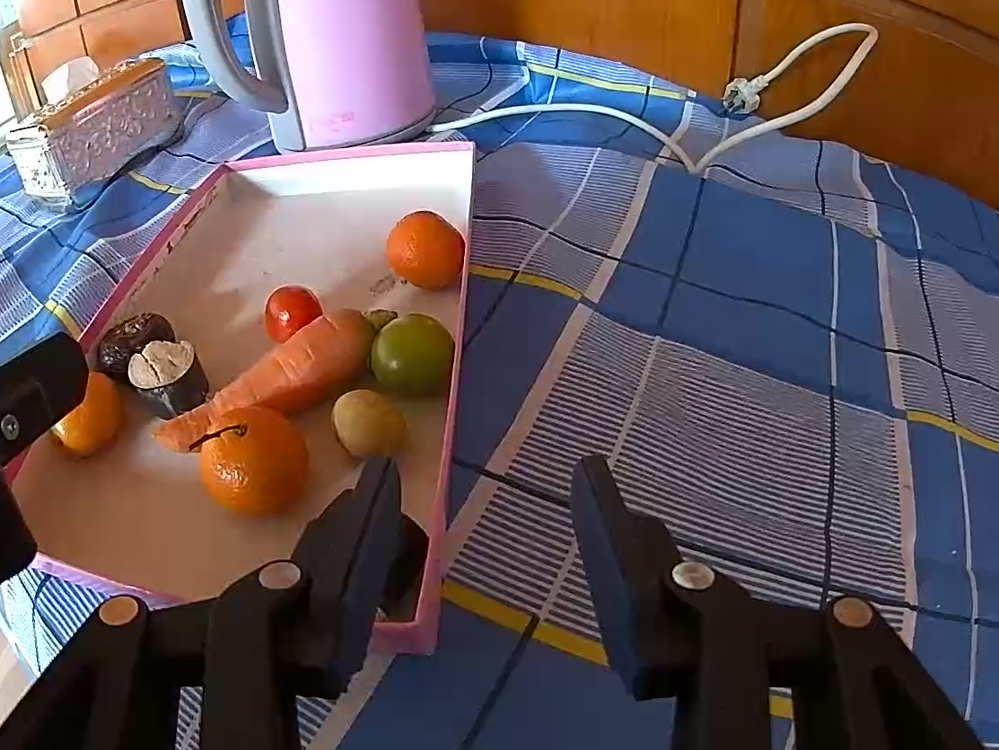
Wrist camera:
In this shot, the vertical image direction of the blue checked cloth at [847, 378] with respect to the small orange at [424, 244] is down.
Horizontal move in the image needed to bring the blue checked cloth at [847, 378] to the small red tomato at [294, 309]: left.
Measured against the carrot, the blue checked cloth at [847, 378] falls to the right in the image.
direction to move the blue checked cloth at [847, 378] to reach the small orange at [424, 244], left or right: left
